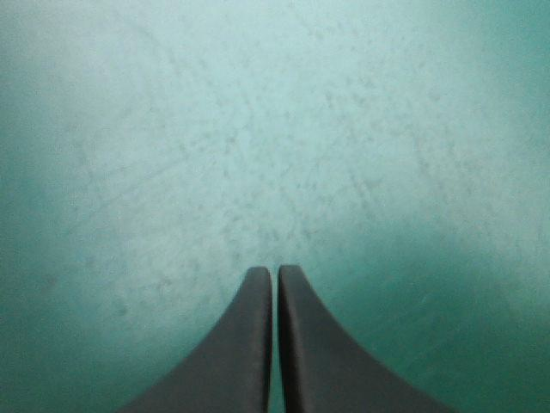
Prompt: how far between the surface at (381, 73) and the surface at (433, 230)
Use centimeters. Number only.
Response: 11.0

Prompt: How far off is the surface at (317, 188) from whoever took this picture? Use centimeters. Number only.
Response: 24.5

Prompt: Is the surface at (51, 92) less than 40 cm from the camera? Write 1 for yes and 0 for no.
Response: 1

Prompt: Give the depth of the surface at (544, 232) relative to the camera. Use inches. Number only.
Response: 10.9

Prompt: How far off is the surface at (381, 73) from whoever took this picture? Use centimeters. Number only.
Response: 29.0

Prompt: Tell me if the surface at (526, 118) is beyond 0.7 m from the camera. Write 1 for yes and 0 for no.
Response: 0

